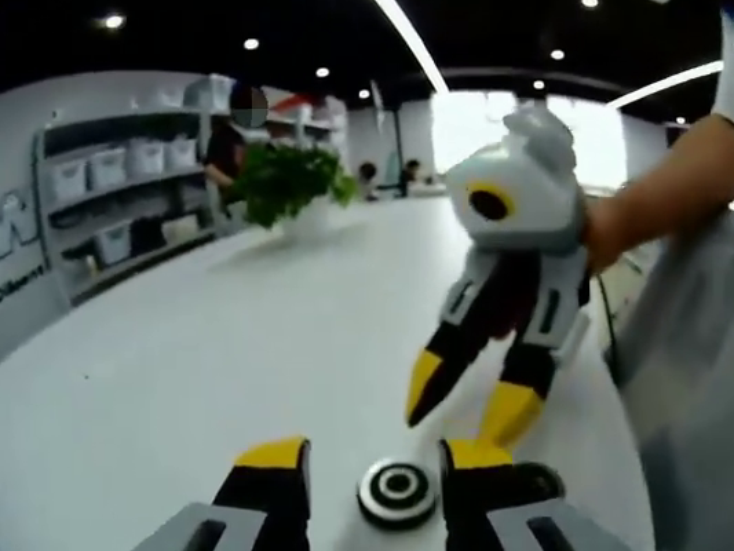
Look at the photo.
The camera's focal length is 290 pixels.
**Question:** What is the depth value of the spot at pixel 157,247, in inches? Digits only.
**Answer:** 71.7

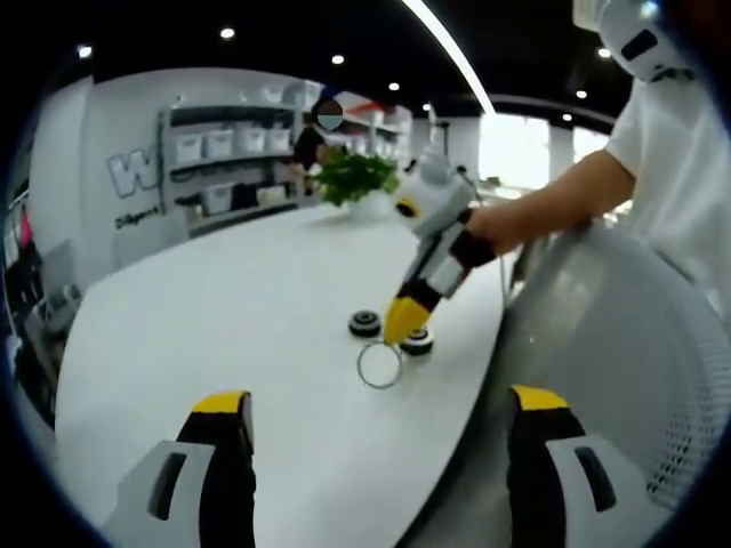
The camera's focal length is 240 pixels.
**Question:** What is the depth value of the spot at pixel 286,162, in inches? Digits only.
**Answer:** 108.6

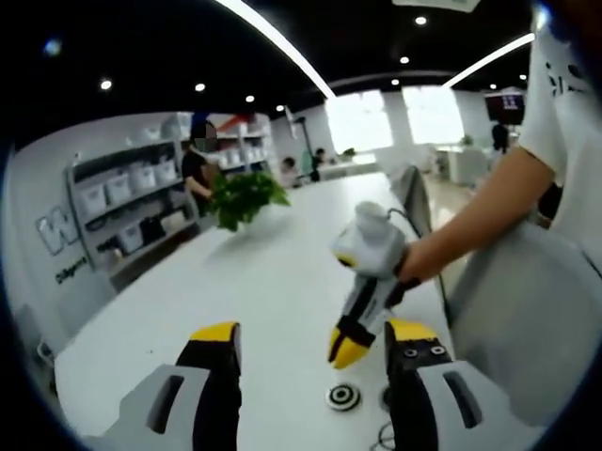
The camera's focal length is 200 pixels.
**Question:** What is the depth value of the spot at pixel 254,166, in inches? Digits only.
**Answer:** 147.8

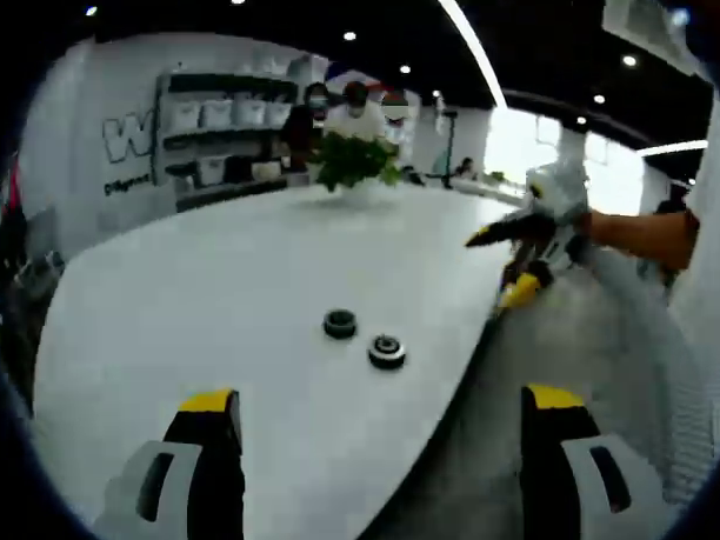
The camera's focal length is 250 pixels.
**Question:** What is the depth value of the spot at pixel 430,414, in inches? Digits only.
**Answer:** 8.7

